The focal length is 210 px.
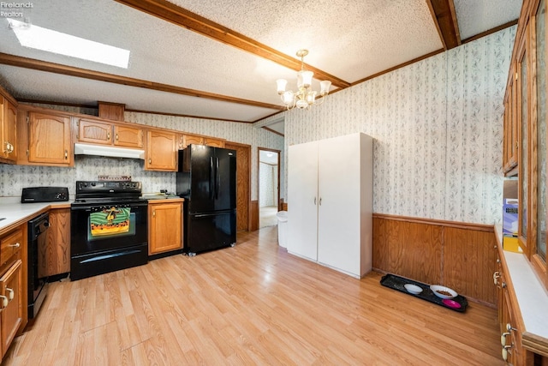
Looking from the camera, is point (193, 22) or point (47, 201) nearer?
point (193, 22)

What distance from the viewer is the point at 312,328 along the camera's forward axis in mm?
1753

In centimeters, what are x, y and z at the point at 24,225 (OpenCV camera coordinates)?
(-203, 35, 171)

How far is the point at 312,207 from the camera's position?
3145 millimetres

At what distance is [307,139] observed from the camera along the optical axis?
149 inches

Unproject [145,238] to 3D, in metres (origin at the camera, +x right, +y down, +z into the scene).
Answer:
(-1.86, 0.80, 3.05)

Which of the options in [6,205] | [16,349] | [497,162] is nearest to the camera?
[16,349]

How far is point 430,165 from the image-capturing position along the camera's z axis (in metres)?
2.41

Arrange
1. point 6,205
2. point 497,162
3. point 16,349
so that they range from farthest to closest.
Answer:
point 6,205 → point 497,162 → point 16,349

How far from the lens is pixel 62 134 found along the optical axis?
2771 mm

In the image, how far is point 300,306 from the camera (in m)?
2.06

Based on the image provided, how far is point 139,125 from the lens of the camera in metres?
3.28

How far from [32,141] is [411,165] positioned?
4661 mm

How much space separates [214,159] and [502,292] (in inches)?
139

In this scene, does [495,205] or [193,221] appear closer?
[495,205]

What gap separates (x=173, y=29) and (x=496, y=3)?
8.85ft

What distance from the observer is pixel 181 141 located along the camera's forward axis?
12.2 feet

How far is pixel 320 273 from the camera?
277 centimetres

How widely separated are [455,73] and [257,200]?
4.16 meters

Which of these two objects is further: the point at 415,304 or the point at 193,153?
the point at 193,153

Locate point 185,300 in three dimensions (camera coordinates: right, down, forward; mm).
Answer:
(-901, 1192, 2145)

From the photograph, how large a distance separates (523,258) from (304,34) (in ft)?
7.49

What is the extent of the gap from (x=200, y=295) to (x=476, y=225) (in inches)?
115
